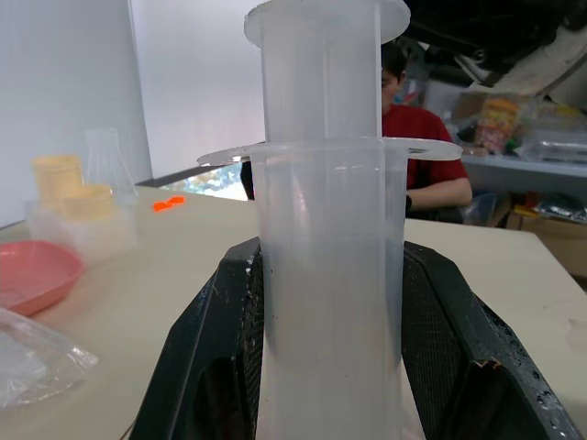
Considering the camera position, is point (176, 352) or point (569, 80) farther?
point (569, 80)

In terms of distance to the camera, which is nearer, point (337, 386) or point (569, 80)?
point (337, 386)

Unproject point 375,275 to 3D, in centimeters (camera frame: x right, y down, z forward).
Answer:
(1.9, 1.2, 8.2)

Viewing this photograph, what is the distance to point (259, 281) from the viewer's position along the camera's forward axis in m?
0.086

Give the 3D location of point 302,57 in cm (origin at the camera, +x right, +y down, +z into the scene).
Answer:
(0.2, -3.8, 8.2)

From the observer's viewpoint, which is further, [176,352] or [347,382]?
[347,382]

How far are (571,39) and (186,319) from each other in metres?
0.186

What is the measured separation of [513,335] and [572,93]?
0.175 meters

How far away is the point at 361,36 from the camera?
8.1cm

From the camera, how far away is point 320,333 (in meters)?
0.084

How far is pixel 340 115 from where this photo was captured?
8.3 centimetres

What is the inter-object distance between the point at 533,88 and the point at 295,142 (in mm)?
166

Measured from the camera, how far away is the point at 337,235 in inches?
3.15

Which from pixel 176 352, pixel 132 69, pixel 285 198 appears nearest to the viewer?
pixel 176 352

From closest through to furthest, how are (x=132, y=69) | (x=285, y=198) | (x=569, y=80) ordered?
1. (x=285, y=198)
2. (x=569, y=80)
3. (x=132, y=69)

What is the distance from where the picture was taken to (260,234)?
9.0cm

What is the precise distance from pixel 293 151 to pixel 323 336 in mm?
43

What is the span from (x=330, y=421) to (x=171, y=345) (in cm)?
5.0

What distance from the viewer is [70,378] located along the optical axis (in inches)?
10.66

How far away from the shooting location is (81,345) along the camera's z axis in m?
0.311

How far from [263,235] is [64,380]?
0.875 ft

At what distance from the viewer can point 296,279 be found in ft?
0.275

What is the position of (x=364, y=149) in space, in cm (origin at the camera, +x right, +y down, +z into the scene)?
(1.6, -1.6, 7.8)
